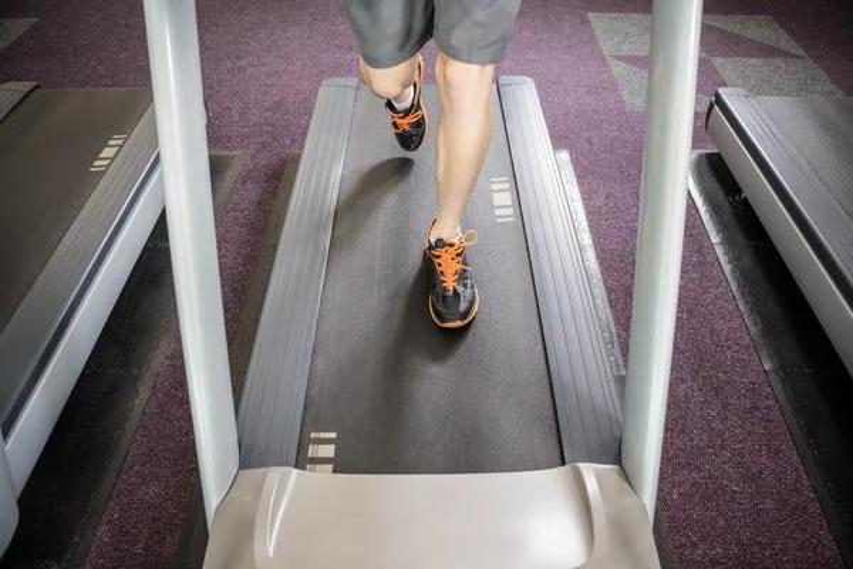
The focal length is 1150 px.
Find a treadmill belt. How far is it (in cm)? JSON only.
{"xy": [408, 353], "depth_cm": 281.5}
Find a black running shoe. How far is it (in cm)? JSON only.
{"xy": [451, 282], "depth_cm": 287.9}
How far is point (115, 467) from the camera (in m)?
2.700
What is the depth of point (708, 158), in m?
3.768
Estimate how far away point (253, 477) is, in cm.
241.5
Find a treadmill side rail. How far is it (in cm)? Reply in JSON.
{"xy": [562, 288], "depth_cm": 298.3}
